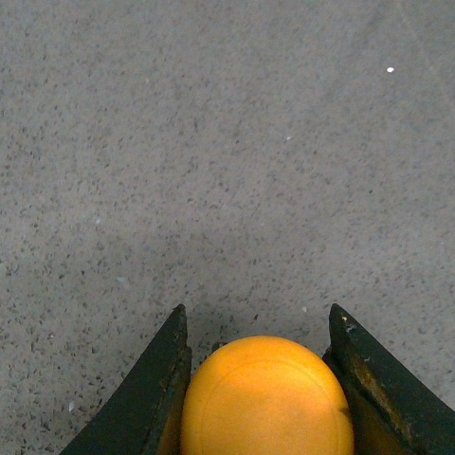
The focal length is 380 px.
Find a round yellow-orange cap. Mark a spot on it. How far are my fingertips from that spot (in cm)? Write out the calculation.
Where the fingertips would meet: pixel (249, 312), depth ≈ 10.2 cm
Round yellow-orange cap: pixel (264, 397), depth ≈ 7.7 cm
Ahead = object depth − fingertip depth = 7.7 − 10.2 = -2.5 cm
Right of the fingertips ≈ 0.1 cm
Down from the fingertips ≈ 1.2 cm
Distance = √(ahead² + right² + down²) = √((-2.5)² + 0.1² + 1.2²) = 2.8 cm
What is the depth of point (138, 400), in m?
0.066
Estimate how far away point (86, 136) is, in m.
0.226
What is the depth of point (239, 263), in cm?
20.8
